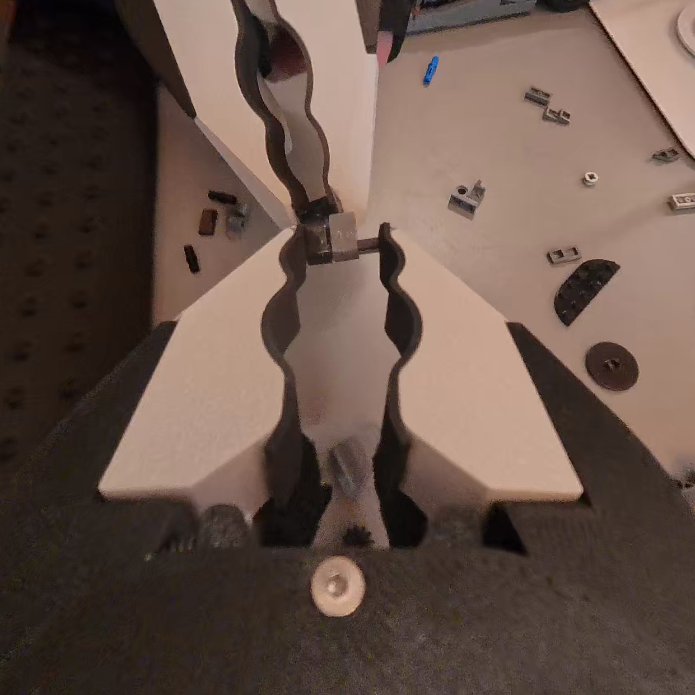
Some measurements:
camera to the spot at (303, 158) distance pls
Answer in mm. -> 267
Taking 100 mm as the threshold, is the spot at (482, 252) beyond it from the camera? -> yes
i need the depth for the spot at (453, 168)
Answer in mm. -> 263
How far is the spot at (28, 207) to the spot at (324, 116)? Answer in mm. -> 187
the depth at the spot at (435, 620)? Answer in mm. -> 52
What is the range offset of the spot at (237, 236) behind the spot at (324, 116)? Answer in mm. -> 112
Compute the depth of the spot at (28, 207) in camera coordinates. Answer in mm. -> 230
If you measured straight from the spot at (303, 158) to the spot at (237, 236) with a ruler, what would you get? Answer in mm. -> 68
